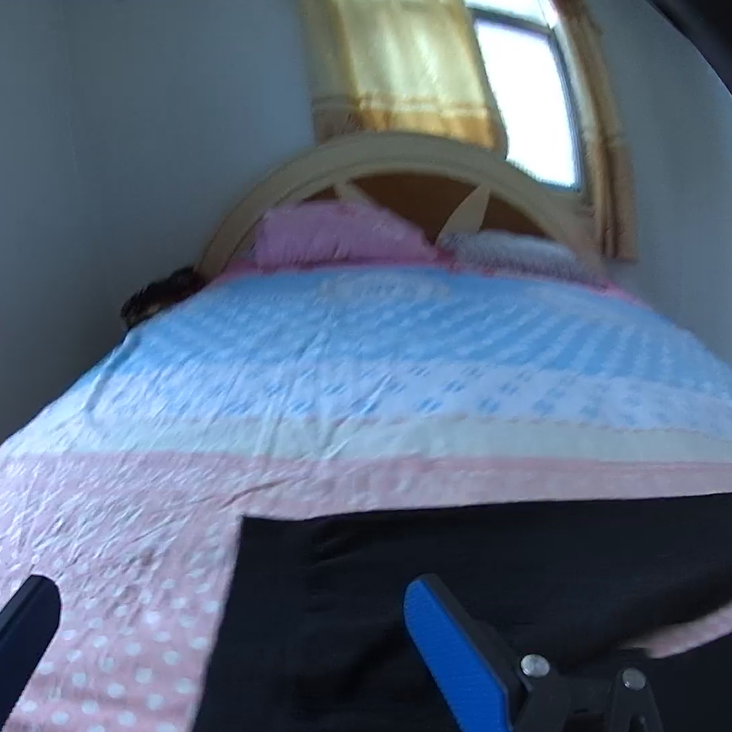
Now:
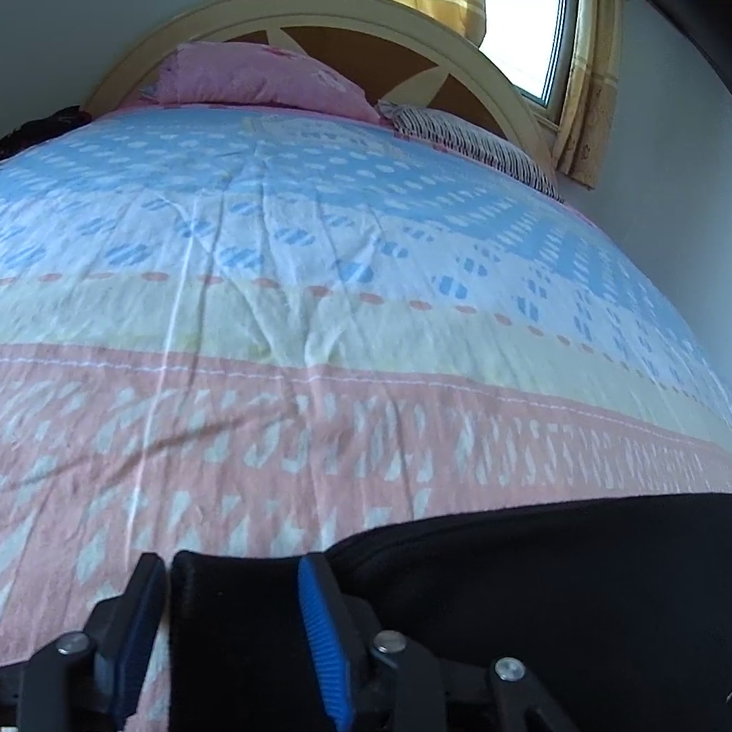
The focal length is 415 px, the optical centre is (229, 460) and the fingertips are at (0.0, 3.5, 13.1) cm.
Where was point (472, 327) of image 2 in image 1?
[431, 427]
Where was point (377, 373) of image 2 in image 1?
[358, 458]
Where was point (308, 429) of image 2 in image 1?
[315, 484]
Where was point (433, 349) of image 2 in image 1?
[397, 444]
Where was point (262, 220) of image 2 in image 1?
[315, 381]
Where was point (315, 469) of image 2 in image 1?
[315, 499]
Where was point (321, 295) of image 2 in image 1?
[340, 424]
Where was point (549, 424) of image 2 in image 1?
[471, 472]
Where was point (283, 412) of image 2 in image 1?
[305, 478]
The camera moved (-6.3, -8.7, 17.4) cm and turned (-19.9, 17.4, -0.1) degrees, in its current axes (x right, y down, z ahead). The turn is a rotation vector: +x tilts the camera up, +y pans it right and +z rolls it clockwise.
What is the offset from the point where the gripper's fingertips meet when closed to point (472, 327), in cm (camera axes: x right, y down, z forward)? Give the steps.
Same point in image 1: (431, 427)
Lens distortion: too large to triangulate
Depth ≈ 21.2 cm
Right of the camera ≈ 14.8 cm
Down from the camera ≈ -8.1 cm
Offset = (right, down, depth) − fingertips = (14.8, -8.1, 21.2) − (0.0, 3.5, 13.1) = (14.8, -11.6, 8.1) cm
Is that point where the fingertips would close? no
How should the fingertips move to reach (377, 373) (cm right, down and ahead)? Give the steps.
Same point in image 1: (358, 458)
Lens distortion: small
With the camera's turn undone = (358, 458) rotated by (19.9, -17.4, 0.1) degrees = (231, 310)
Disparity in x = 231 − 377 = -146 px
Pixels from centre = 231 − 229 = 2 px
Depth = (focal length × move right − pixels from centre × move ahead) ÷ disparity = (415 × (-6.3) − 2 × 17.4) ÷ (-146) = (-2614.5 − 34.8) ÷ (-146) = -2649.3 ÷ (-146) = 18.1 cm
Right of the camera ≈ 6.8 cm
Down from the camera ≈ -4.1 cm
Offset = (right, down, depth) − fingertips = (6.8, -4.1, 18.1) − (0.0, 3.5, 13.1) = (6.8, -7.6, 5.0) cm
Is that point where the fingertips would close? no
